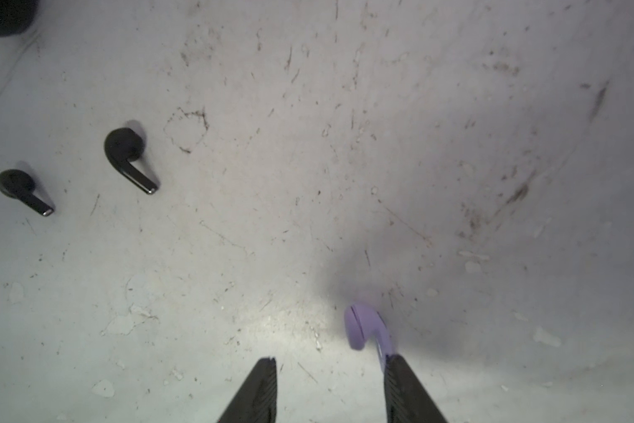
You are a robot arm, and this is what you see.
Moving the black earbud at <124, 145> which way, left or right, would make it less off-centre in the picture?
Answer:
Right.
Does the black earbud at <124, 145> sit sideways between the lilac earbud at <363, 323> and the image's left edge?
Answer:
Yes.
